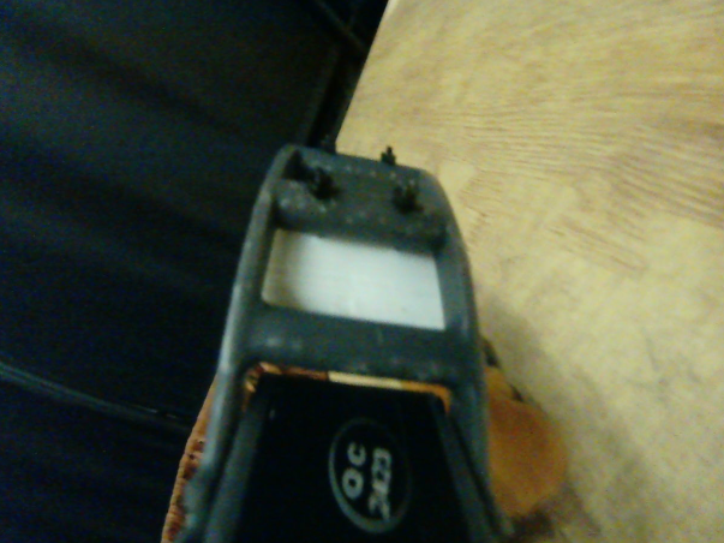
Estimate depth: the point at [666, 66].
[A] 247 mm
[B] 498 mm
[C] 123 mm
C
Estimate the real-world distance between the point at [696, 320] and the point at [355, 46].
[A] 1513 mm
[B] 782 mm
B
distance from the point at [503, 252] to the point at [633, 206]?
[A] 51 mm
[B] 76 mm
A
